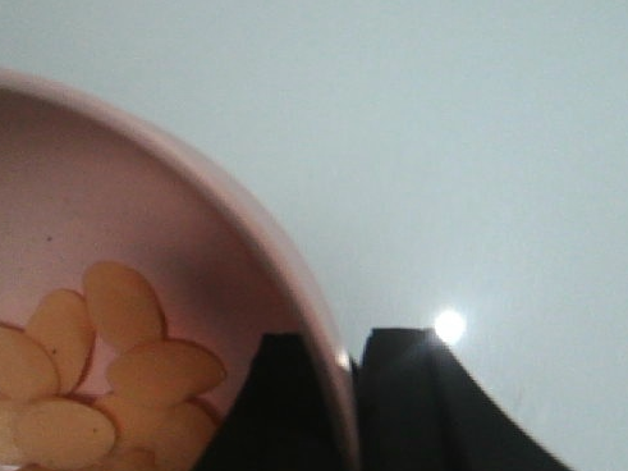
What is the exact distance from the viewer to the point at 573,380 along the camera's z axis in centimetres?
34.8

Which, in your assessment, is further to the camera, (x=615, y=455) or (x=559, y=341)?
(x=559, y=341)

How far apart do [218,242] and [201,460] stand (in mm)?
78

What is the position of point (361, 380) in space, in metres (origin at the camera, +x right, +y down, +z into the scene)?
(0.007, 0.022, 0.098)

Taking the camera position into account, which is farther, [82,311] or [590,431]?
[590,431]

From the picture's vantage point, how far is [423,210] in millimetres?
420

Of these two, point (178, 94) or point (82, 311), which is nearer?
point (82, 311)

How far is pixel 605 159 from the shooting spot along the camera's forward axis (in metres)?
0.444

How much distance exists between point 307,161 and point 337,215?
0.052 m

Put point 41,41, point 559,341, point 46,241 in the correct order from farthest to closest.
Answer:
point 41,41 → point 559,341 → point 46,241

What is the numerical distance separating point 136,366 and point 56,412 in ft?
0.068

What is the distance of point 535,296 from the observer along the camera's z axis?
38.0cm

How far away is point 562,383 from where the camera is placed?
34.7 centimetres

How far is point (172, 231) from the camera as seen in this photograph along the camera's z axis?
0.497 feet

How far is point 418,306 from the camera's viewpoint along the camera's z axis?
1.237ft

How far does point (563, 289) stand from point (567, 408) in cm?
7.5

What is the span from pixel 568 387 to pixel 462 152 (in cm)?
17.9

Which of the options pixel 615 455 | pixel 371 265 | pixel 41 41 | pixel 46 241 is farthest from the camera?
pixel 41 41

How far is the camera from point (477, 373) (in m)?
0.352

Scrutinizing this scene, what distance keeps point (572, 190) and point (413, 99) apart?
136mm

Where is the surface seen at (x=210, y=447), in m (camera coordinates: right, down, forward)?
(-0.013, 0.028, 0.085)

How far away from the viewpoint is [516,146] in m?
0.452

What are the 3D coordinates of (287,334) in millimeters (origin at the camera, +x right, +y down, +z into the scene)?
(-5, 18, 119)
